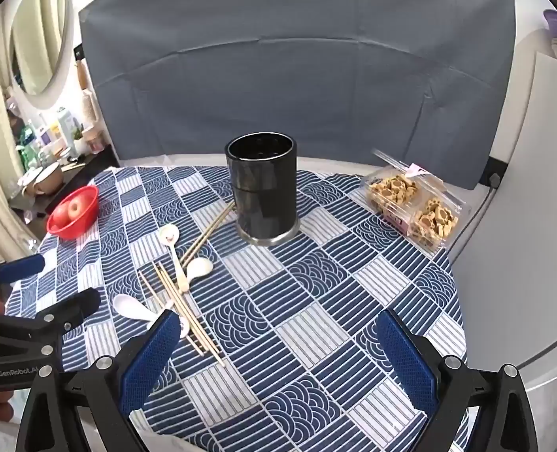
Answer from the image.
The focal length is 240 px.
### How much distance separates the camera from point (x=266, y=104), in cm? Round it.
53

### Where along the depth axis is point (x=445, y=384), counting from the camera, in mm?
53

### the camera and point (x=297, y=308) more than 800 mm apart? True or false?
false

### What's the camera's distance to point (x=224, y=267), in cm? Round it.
38

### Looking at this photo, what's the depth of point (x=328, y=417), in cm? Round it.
22

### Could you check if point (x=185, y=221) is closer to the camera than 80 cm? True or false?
true

